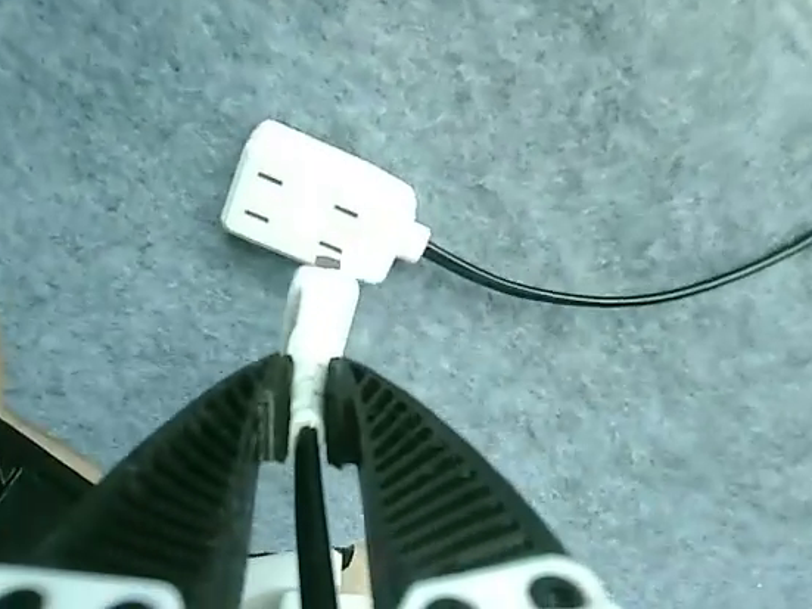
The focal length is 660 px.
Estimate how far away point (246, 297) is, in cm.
21.0
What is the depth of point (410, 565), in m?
0.081
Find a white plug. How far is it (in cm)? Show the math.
Position in the image: (305, 199)
Edges: (237, 170), (423, 251)
Size in pixels = sqrt((423 - 237)**2 + (251 - 170)**2) = 203 px
Actual size ~ 5.8 cm
Distance from the camera = focal length * actual size / size in pixels = 660 * 5.8 / 203 = 18.9 cm
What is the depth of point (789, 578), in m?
0.257
